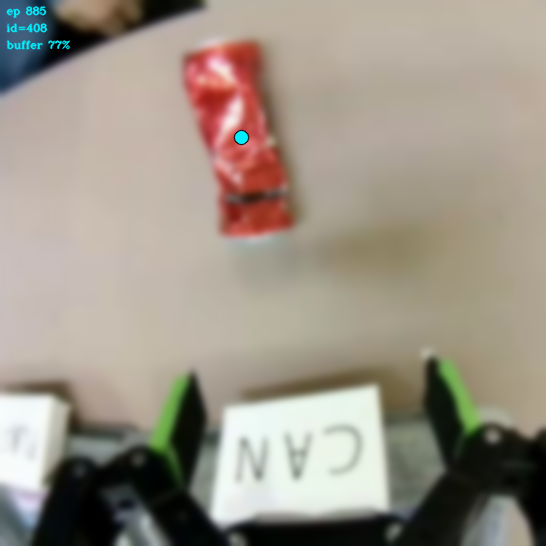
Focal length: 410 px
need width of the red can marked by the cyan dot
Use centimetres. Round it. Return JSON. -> {"estimate_cm": 4}
